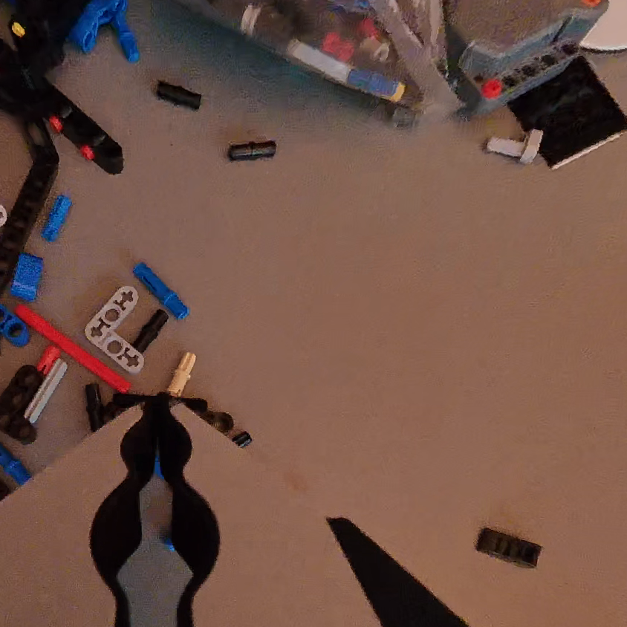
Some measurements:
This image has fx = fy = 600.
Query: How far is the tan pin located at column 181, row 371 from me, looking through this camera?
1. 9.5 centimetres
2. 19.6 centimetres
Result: 2
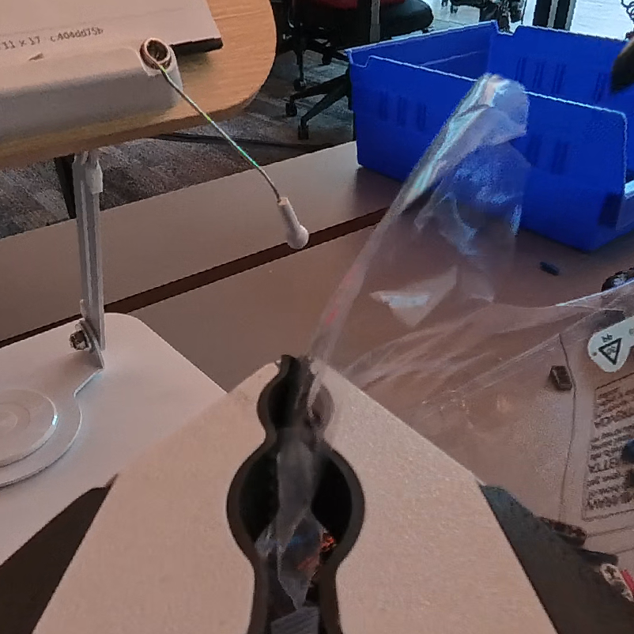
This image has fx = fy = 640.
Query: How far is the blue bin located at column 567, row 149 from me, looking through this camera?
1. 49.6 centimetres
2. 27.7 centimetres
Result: 1
